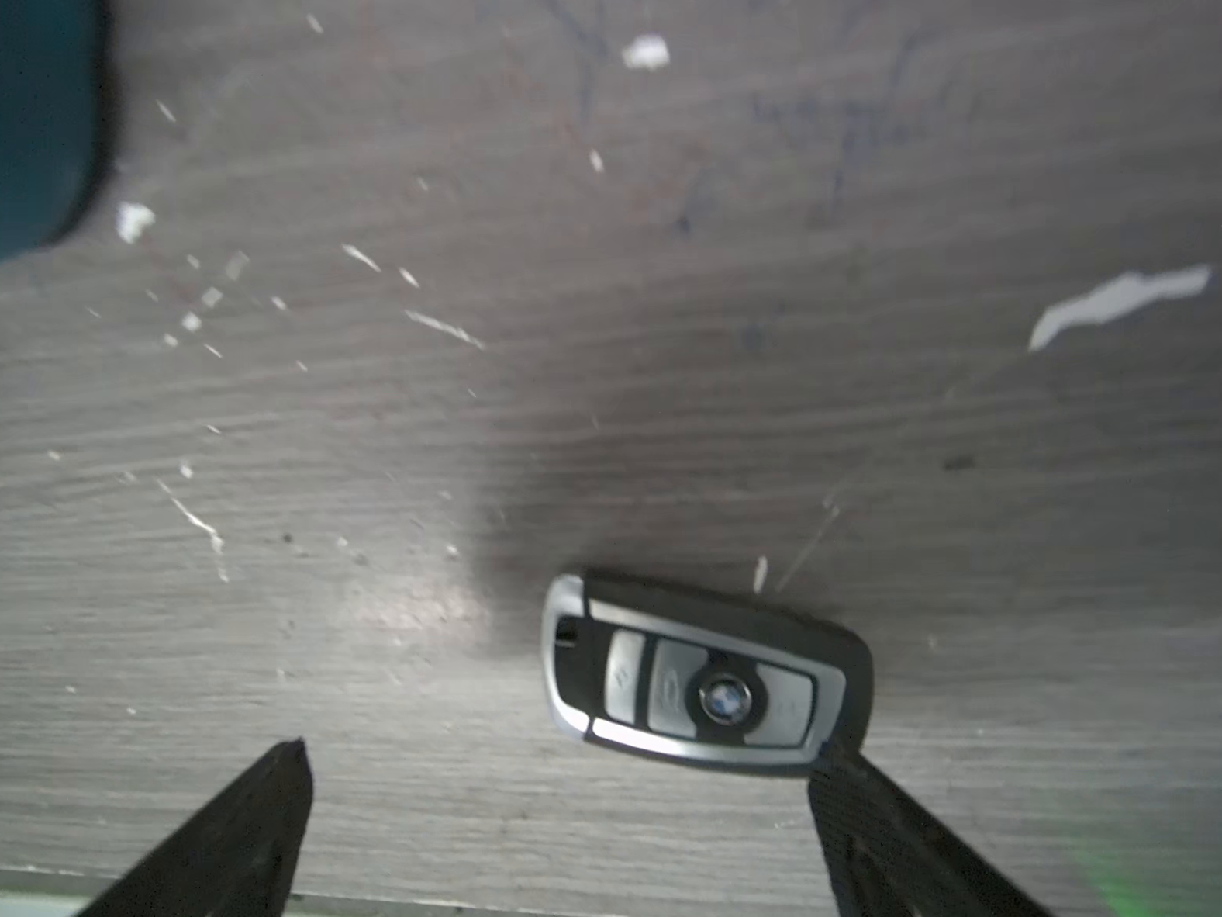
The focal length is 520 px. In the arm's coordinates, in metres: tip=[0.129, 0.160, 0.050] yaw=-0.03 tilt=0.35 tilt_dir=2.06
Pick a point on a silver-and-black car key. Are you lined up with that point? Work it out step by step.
Silver-and-black car key: at (708, 693)
Spot straight below the gripper: (603, 675)
Gap right in the picture: about 0.025 m
Gap up in the picture: about -0.001 m
Picture right, in the arm's axes = (cos(yaw), sin(yaw)) = (cos(-0.03), sin(-0.03)) = (1.000, -0.030)
Picture up, in the arm's axes = (-sin(yaw), cos(yaw)) = (0.030, 1.000)
Move = gap right * picture right + gap up * picture up = 0.025 * (1.000, -0.030) + (-0.001) * (0.030, 1.000) = (0.025, -0.002) m
Goal = tip + move = (0.129, 0.160) + (0.025, -0.002) = (0.154, 0.158) m
Distance to move = sqrt(0.025^2 + (-0.002)^2) = 0.025 m
Lined up (within 0.02 m)? 0.025 >= 0.02, so no
